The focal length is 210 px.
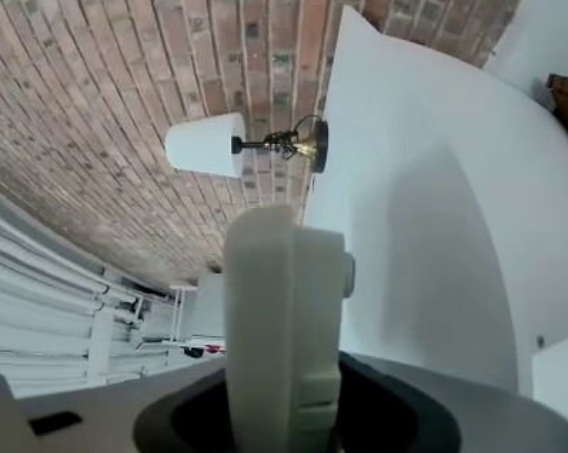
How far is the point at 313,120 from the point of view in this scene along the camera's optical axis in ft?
1.871

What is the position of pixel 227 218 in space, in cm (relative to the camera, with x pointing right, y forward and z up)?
(-27.4, 103.7, 4.0)

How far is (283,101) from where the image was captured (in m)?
0.528

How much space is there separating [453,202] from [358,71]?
257mm

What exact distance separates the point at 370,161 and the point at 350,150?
86mm

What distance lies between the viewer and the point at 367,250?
244 millimetres

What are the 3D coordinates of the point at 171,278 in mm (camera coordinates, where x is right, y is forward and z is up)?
(-1170, 2067, -519)

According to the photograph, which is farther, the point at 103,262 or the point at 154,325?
the point at 154,325

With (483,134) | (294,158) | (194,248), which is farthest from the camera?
(194,248)

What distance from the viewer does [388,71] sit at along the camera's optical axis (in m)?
0.183

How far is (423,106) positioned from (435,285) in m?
0.134

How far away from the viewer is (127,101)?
19.48 inches

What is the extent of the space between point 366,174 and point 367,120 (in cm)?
6.8

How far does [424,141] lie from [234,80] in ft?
1.640

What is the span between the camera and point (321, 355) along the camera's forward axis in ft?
0.184

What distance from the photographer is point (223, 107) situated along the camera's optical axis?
542 millimetres

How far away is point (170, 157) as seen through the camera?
1.579 ft

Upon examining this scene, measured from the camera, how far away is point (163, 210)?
0.971m

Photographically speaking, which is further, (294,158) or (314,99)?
(294,158)

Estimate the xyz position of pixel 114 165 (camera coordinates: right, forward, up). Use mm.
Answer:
(-636, 700, 242)

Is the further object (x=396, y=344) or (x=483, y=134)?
(x=396, y=344)

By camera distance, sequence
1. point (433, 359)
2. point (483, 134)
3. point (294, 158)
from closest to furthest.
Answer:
point (483, 134)
point (433, 359)
point (294, 158)

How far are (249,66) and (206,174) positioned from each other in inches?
16.66
